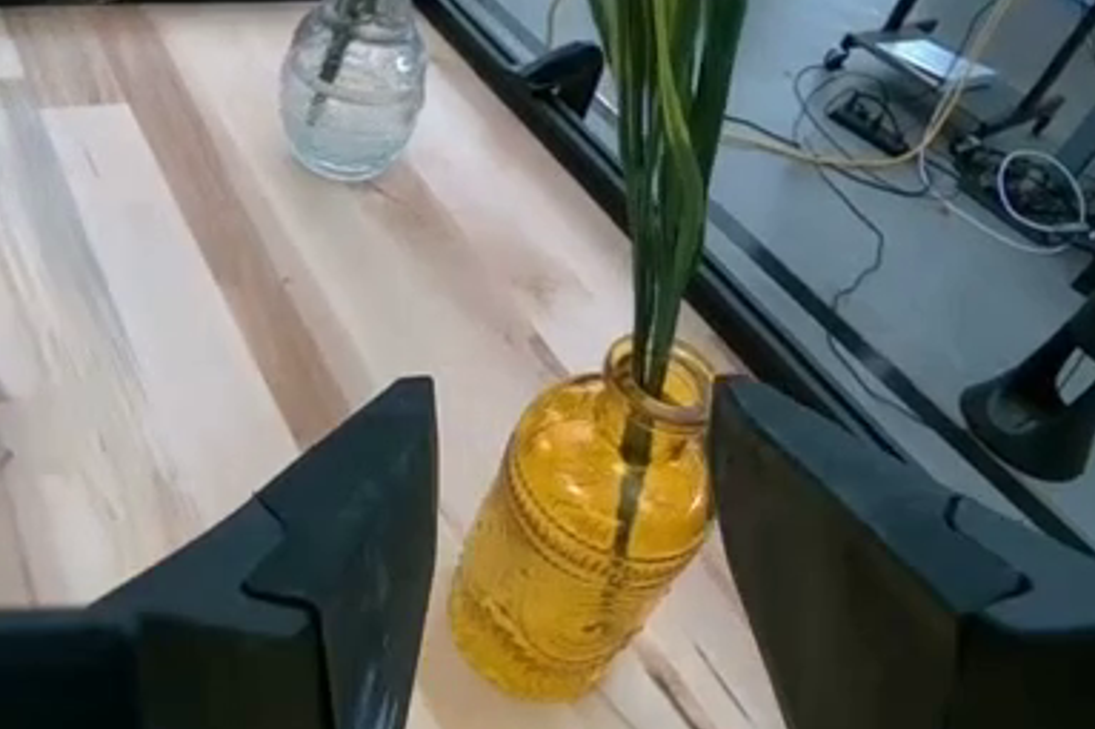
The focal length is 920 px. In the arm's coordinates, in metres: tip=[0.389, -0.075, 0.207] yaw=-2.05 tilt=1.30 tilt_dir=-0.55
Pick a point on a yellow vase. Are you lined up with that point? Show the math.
Yellow vase: pixel (593, 527)
Where the gripper would land if lowered vertically: below the image
Gap right in the image ≈ 0.047 m
Gap up in the image ≈ 0.081 m
Image right, in the arm's axes = (cos(yaw), sin(yaw)) = (cos(-2.05), sin(-2.05)) = (-0.461, -0.887)
Image up, in the arm's axes = (-sin(yaw), cos(yaw)) = (0.887, -0.461)
Move = gap right × image right + gap up × image up = 0.047 × (-0.461, -0.887) + 0.081 × (0.887, -0.461) = (0.050, -0.079) m
Goal = tip + move = (0.389, -0.075) + (0.050, -0.079) = (0.439, -0.154) m
Distance to move = √(0.050² + (-0.079)²) = 0.093 m
Lined up (within 0.02 m)? 0.093 ≥ 0.02, so no
